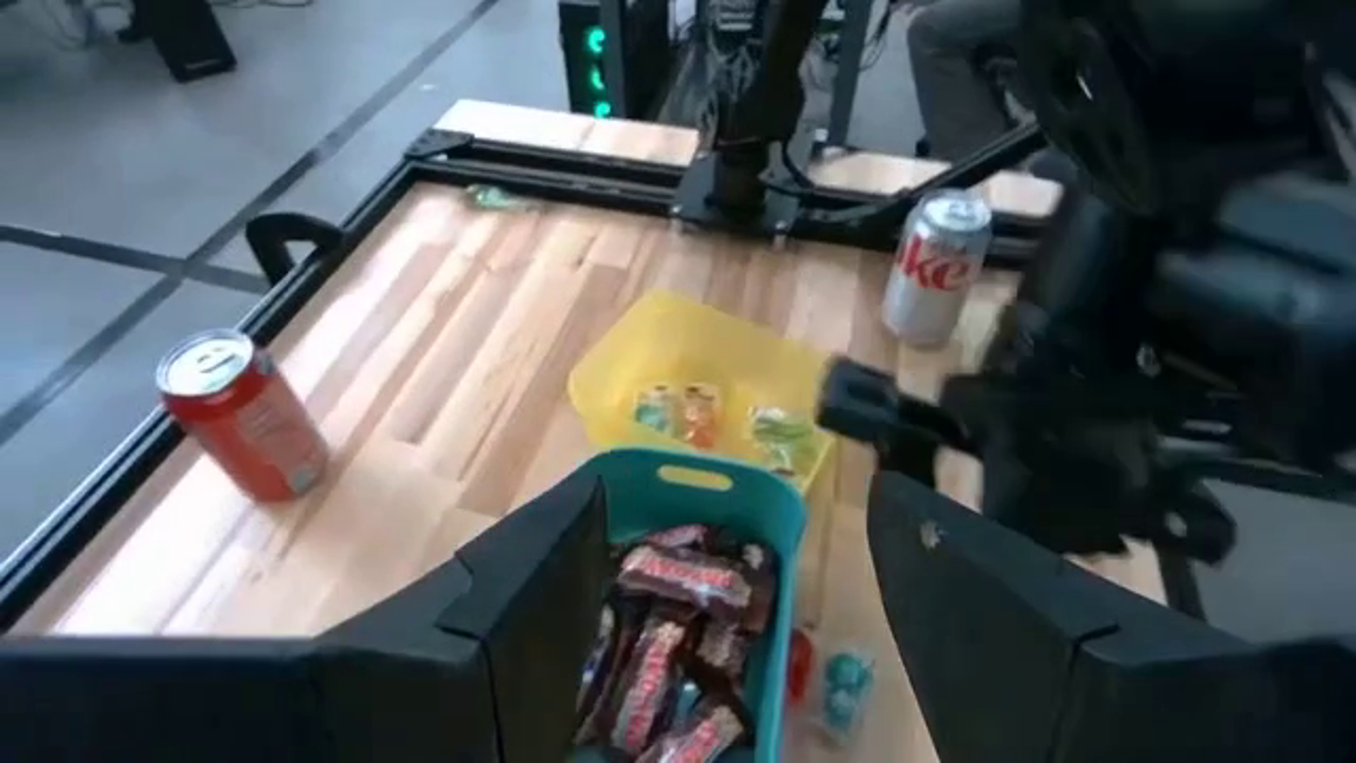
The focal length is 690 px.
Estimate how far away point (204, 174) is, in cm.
237.6
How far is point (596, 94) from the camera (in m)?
2.219
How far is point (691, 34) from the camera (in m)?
2.633
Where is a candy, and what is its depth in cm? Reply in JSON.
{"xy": [685, 575], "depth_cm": 40.7}
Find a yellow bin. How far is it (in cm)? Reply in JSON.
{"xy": [674, 342], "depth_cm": 56.5}
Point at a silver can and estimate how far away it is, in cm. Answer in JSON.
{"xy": [948, 225], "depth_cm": 51.8}
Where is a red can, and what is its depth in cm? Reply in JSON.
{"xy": [227, 395], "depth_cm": 41.7}
